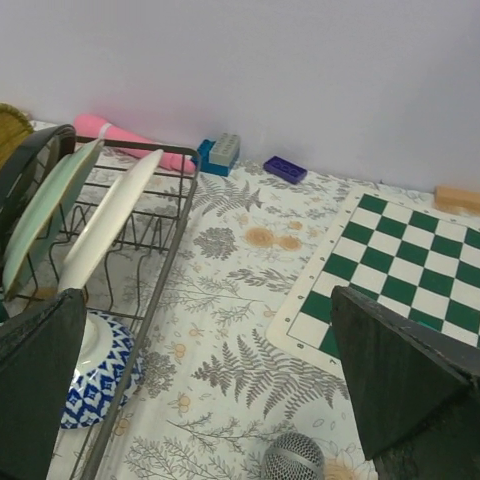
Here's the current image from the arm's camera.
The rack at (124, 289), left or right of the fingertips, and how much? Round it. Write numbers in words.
Left by ten centimetres

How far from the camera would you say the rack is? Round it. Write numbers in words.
Fifty-two centimetres

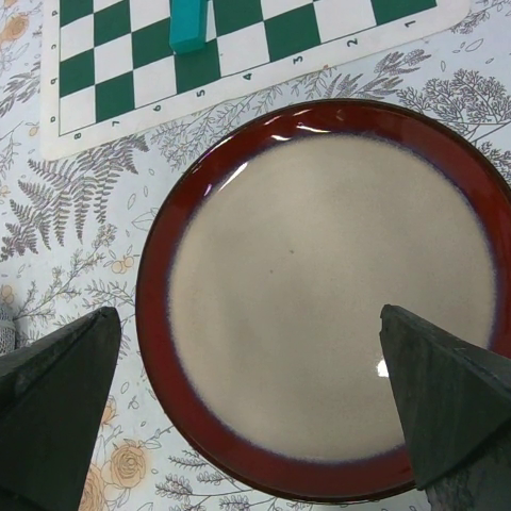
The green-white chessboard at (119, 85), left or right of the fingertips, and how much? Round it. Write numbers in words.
Left by eleven centimetres

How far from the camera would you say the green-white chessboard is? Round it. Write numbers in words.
Thirty-seven centimetres

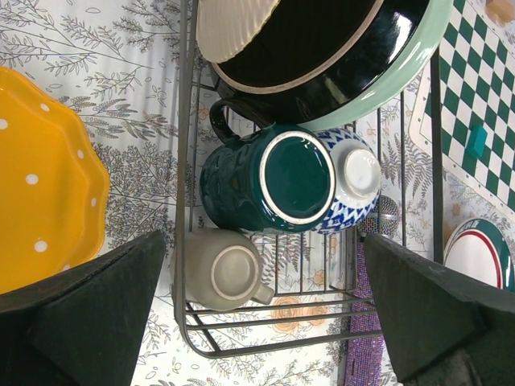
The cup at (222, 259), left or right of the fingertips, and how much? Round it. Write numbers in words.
Left by three centimetres

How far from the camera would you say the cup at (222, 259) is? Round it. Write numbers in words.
Twenty-five centimetres

